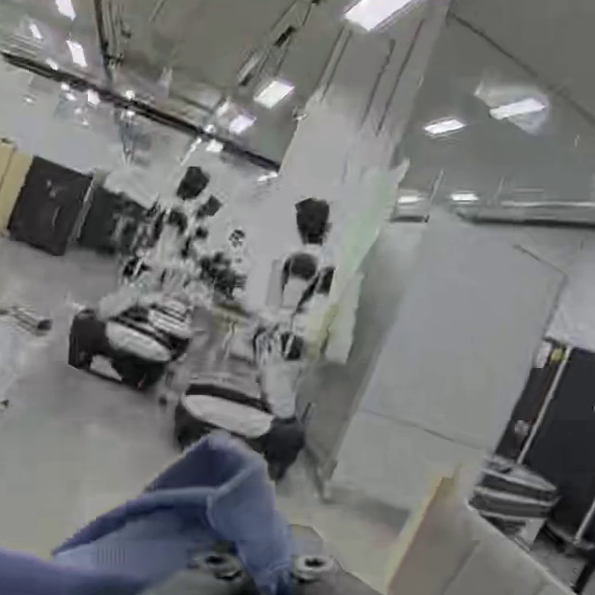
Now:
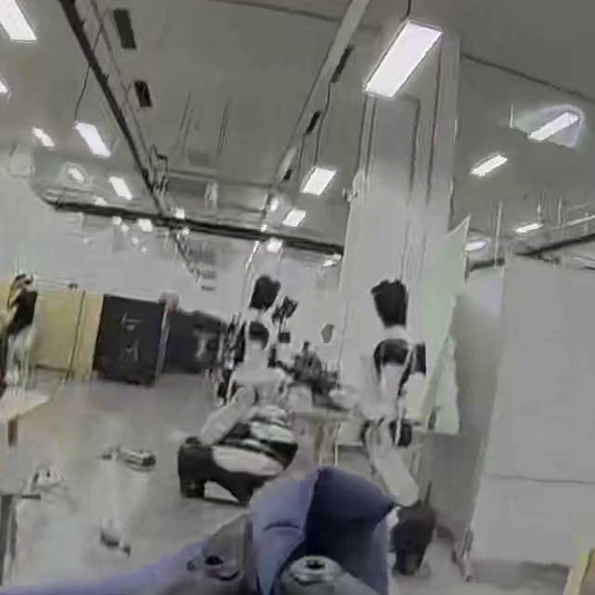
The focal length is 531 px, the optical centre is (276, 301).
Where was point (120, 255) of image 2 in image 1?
[59, 121]
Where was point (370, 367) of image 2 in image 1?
[277, 275]
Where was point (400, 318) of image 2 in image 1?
[317, 238]
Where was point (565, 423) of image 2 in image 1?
[449, 379]
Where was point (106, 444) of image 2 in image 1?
[6, 300]
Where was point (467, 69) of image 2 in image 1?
[450, 28]
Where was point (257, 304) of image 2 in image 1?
[182, 193]
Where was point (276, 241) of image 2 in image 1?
[216, 143]
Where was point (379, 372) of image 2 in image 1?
[285, 282]
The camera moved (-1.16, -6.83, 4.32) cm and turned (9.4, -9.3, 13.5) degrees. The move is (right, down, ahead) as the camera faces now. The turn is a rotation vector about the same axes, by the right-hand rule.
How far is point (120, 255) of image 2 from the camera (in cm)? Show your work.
In image 1: (59, 121)
Lens distortion: too large to triangulate
Estimated depth ≈ 792.4 cm
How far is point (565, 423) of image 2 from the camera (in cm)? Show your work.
In image 1: (449, 379)
Lens distortion: too large to triangulate
Estimated depth ≈ 266.3 cm
